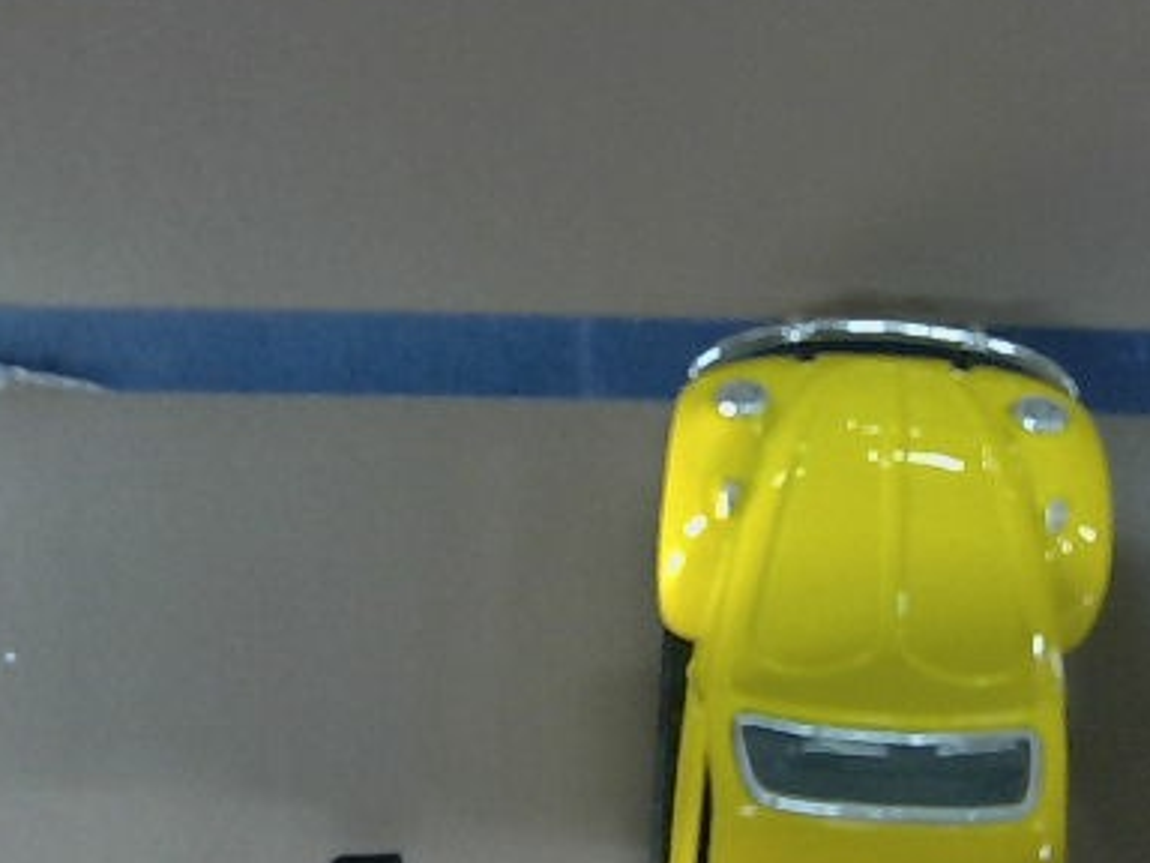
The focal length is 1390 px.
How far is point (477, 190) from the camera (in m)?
0.167
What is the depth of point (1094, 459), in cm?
14.2
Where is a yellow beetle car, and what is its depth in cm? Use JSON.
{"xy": [887, 492], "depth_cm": 13.7}
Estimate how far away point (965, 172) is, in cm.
16.6
